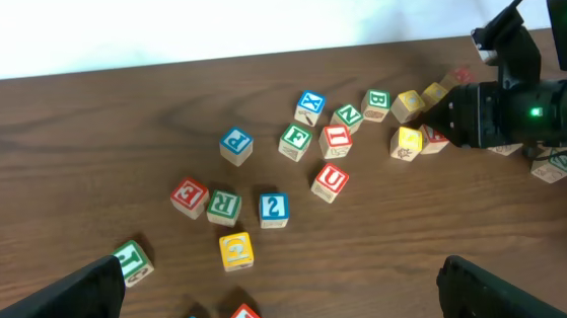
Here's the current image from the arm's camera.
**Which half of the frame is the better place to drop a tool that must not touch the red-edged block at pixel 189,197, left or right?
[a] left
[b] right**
[b]

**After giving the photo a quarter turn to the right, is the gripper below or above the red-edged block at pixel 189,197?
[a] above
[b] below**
[b]

